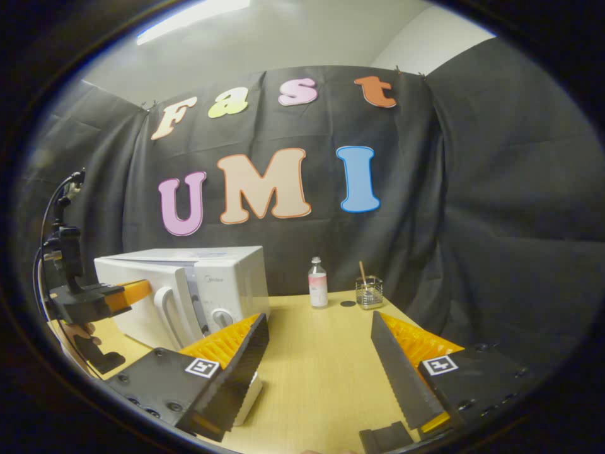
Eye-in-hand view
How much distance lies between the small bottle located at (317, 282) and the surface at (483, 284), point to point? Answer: I'd say 682 millimeters.
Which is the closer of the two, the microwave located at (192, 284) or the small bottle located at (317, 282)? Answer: Closer: the microwave
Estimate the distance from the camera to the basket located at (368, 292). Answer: Looks like 574 millimeters.
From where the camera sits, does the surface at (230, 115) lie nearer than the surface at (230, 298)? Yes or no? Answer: No.
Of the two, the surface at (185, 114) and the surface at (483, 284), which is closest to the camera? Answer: The surface at (483, 284) is closer to the camera.
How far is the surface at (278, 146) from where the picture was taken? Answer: Looks like 762 millimeters.
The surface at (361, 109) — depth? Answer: I'd say 756 millimeters.
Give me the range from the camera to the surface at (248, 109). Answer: The surface at (248, 109) sits about 786 millimeters away.
